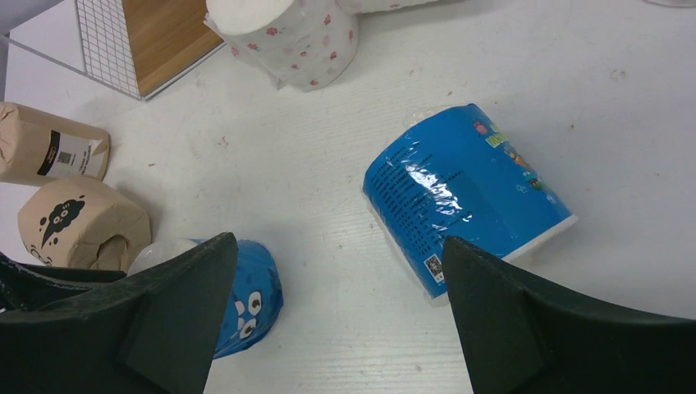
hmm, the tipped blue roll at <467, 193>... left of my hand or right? Right.
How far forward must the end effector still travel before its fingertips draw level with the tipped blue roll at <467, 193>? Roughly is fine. Approximately 2in.
